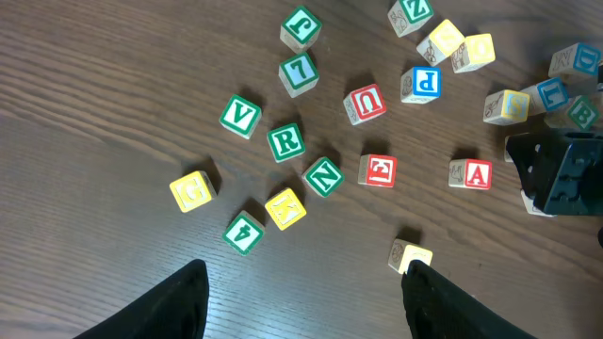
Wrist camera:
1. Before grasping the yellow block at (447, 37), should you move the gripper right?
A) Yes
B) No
A
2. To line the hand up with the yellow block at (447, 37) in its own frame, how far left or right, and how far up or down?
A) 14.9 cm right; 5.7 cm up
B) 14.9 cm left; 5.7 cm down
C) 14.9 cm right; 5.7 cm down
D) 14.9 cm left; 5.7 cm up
A
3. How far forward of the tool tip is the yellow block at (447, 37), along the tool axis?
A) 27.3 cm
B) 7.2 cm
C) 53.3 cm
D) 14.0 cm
A
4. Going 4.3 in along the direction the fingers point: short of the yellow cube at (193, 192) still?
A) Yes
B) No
A
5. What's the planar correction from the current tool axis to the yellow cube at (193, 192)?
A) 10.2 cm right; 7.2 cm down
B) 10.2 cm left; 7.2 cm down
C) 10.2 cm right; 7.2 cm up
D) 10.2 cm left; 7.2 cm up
B
